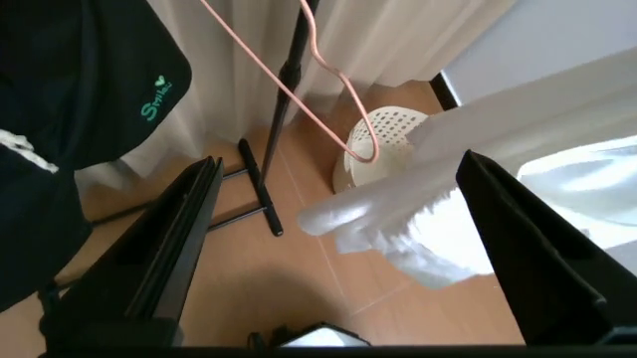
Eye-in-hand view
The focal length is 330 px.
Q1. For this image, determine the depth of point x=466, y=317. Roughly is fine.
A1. About 1.3 m.

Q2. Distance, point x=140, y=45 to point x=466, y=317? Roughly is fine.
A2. I get 1.4 m.

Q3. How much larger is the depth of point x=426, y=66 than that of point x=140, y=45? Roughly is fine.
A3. My estimate is 0.9 m.

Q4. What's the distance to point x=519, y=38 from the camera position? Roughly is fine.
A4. 1.1 m from the camera.

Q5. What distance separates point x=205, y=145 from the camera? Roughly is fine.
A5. 1.3 m.

